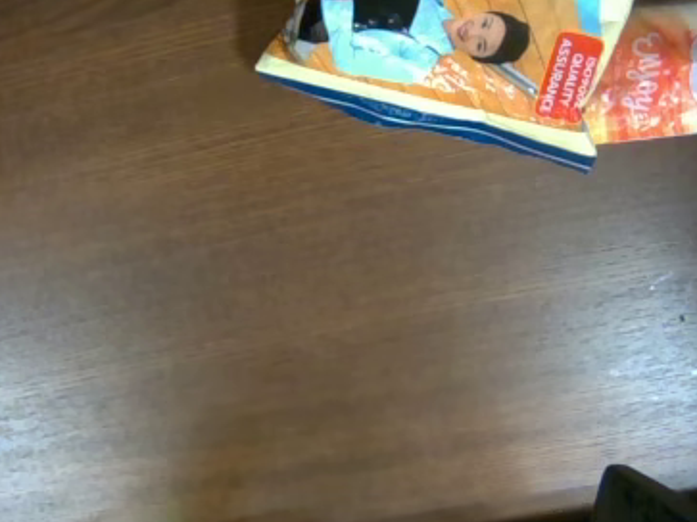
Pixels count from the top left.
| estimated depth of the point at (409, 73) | 235 mm |
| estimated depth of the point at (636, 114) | 262 mm |
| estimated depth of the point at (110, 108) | 279 mm |
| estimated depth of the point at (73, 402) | 333 mm |
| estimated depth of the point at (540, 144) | 240 mm |
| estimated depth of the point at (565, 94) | 223 mm |
